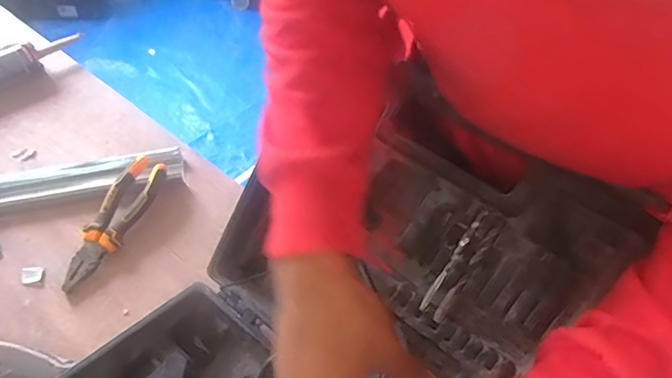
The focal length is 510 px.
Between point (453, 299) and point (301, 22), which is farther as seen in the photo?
point (453, 299)

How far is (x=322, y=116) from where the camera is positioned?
319mm

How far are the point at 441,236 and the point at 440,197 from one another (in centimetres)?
3.9

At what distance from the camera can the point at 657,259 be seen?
1.059 feet

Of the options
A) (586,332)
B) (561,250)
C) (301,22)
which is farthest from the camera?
(561,250)

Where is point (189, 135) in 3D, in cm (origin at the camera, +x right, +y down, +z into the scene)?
(-52.1, -19.0, 180.2)

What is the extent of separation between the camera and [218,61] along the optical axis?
2045mm

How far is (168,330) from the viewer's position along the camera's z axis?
1.763ft

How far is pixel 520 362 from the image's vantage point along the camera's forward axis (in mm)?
467

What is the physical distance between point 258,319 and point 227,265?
0.234 ft

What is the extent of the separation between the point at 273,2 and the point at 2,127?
0.65 m

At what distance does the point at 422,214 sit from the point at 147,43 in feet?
6.46

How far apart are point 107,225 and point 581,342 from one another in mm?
573

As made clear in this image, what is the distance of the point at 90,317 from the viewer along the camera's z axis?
0.60 metres

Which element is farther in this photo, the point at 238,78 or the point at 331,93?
the point at 238,78

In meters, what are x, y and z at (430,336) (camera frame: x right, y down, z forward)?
(0.093, 0.146, 0.499)

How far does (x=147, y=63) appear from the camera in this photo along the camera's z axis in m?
2.06

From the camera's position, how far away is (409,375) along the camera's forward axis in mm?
330

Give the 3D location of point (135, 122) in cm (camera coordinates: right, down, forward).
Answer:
(-31.2, -10.4, 79.0)

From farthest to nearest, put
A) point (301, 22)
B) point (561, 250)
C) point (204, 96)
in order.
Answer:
1. point (204, 96)
2. point (561, 250)
3. point (301, 22)

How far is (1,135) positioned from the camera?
2.546 feet

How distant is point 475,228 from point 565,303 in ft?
0.33

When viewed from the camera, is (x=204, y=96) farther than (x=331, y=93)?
Yes
